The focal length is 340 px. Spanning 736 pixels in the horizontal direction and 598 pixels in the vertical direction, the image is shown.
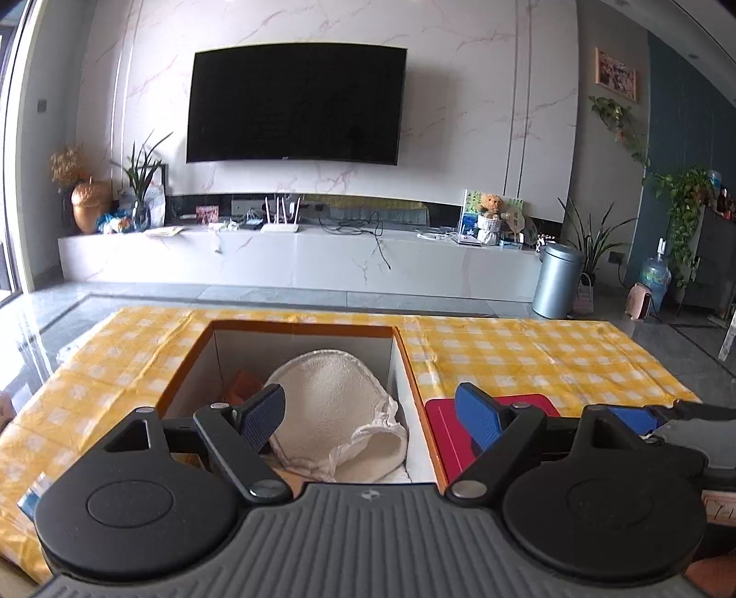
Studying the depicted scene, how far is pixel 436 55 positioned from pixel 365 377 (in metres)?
1.98

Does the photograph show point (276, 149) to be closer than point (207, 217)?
Yes

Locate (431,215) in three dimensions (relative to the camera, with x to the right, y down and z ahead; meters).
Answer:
(0.369, -0.550, 1.983)

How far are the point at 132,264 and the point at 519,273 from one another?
2310 millimetres

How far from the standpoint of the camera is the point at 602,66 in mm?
1519

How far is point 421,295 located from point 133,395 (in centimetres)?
163.5

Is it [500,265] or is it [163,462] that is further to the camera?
[500,265]

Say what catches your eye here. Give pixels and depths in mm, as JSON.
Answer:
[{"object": "long white TV bench", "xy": [299, 258], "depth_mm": 1768}, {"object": "metal bin", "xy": [557, 281], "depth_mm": 1679}, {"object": "open orange cardboard box", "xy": [405, 359], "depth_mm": 322}, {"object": "red flat lid", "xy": [444, 433], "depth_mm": 235}]

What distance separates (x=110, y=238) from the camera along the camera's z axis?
5.354 ft

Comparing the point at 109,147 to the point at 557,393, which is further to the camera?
the point at 109,147

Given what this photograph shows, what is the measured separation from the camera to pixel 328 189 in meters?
1.88

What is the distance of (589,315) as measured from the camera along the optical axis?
180.8 cm

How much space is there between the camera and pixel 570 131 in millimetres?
1746

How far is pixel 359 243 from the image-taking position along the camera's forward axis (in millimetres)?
1759

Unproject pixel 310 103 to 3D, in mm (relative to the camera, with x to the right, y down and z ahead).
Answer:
(-312, -1079, 1575)

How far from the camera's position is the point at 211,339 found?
1.179 ft

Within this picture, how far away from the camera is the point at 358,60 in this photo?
1480 mm

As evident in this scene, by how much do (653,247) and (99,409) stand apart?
325.5 cm
